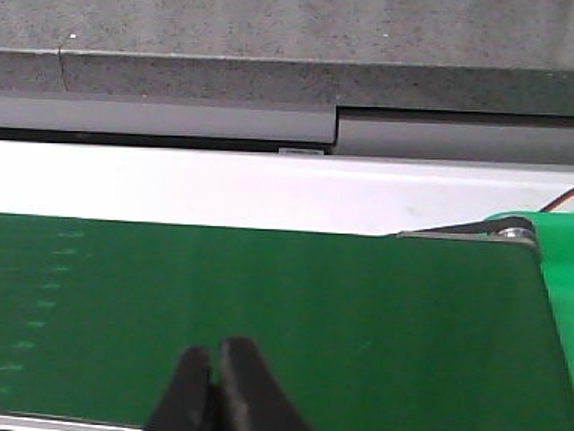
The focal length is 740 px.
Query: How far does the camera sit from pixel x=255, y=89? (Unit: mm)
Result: 596 mm
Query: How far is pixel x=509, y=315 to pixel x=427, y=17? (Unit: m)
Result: 0.322 m
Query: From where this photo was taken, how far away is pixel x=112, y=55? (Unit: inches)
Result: 23.0 in
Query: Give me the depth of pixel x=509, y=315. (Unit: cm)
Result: 40.5 cm
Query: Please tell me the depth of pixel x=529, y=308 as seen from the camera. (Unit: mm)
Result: 410 mm
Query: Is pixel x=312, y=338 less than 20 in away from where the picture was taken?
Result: yes
